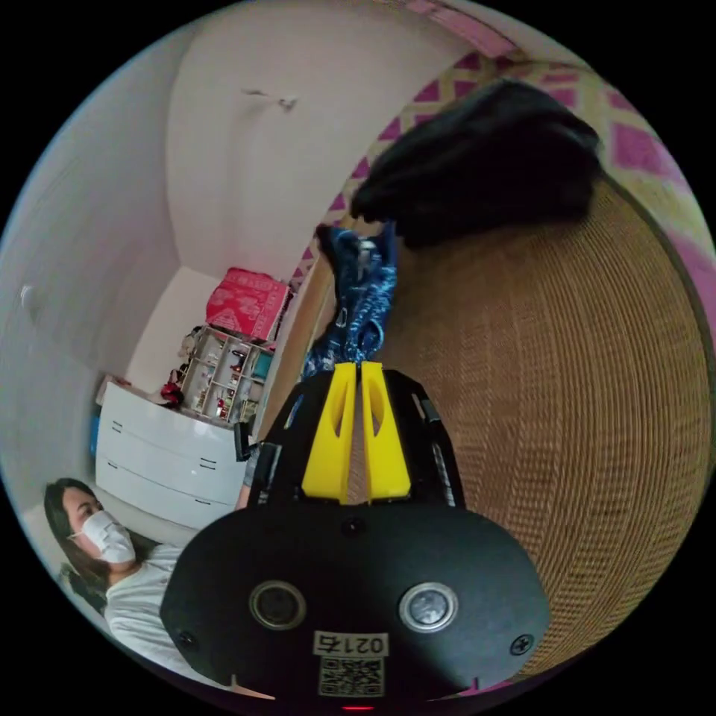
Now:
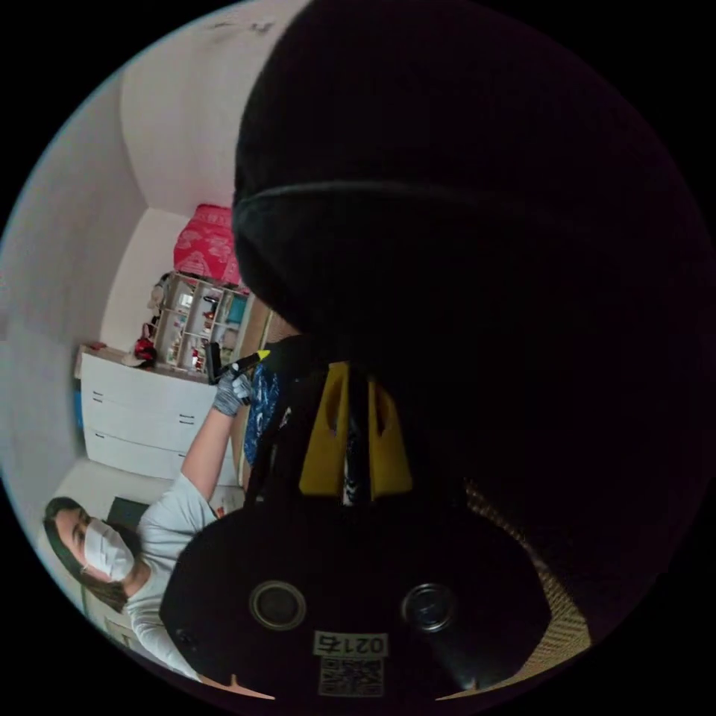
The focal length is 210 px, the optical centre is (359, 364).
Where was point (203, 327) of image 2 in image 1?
[231, 379]
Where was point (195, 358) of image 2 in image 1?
[219, 408]
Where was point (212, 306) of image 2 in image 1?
[240, 360]
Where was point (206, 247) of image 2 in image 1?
[237, 306]
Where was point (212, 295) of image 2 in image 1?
[240, 350]
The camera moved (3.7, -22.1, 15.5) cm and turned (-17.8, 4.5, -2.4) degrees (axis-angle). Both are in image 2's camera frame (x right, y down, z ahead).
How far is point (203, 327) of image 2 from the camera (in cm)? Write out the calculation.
Same point in image 1: (231, 379)
Lens distortion: too large to triangulate
Depth ~ 280.0 cm
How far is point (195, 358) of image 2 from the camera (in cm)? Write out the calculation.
Same point in image 1: (219, 408)
Lens distortion: too large to triangulate
Depth ~ 278.3 cm
